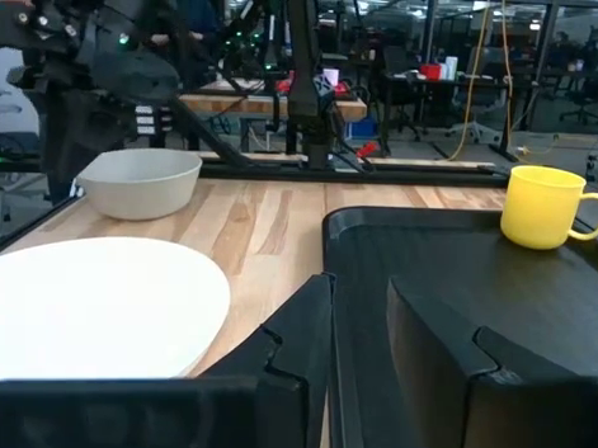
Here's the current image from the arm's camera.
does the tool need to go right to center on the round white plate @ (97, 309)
No
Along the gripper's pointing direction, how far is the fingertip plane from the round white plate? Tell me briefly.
About 22.7 centimetres along the axis.
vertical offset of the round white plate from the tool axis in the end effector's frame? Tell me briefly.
Approximately 14.3 centimetres down.
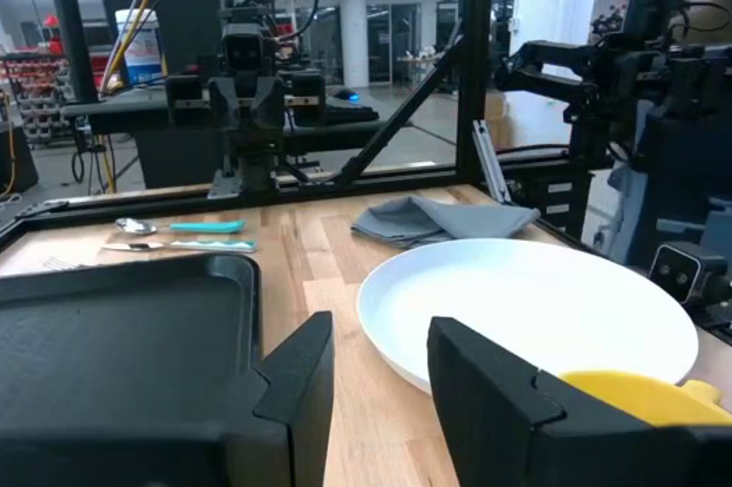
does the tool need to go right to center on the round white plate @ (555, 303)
Yes
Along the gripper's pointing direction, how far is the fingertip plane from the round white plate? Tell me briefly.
About 25.8 centimetres along the axis.
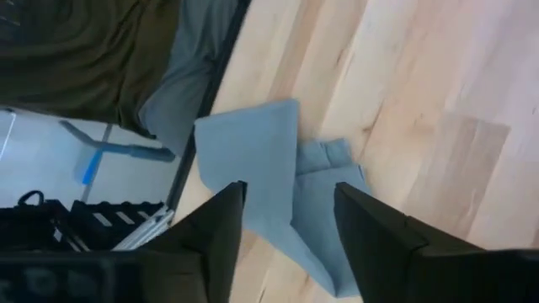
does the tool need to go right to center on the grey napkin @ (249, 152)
No
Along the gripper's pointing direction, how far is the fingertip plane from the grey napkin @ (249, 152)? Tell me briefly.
About 17.2 centimetres along the axis.
